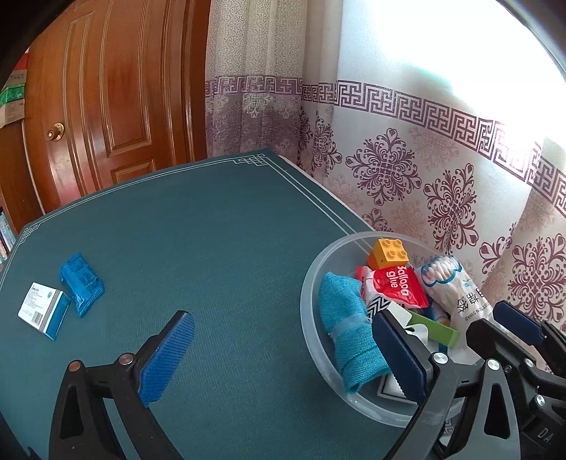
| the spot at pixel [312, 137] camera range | 19.8 inches |
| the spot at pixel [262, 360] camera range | 6.7 inches |
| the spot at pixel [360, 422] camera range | 5.0 inches |
